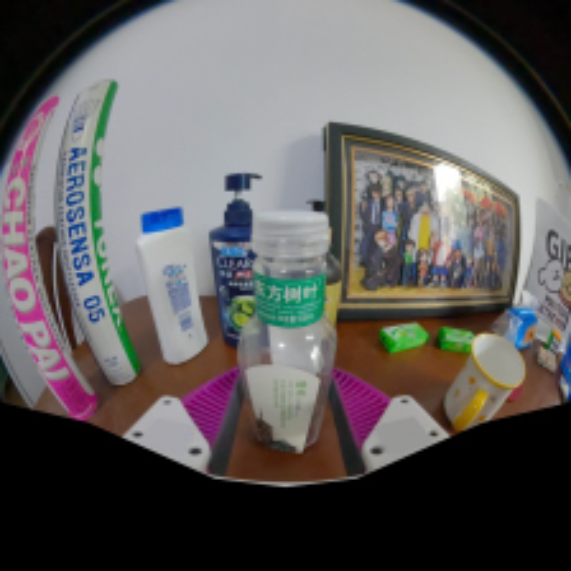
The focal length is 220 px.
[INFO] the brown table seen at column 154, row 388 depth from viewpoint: 22.4 centimetres
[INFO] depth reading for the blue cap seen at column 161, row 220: 21.0 centimetres
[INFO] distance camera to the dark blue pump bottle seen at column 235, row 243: 24.6 centimetres
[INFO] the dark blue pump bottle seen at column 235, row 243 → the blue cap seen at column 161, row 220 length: 9.0 centimetres
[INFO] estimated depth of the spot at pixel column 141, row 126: 32.1 centimetres
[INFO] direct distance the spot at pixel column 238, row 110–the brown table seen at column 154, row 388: 49.4 centimetres
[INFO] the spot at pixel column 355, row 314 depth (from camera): 37.0 centimetres
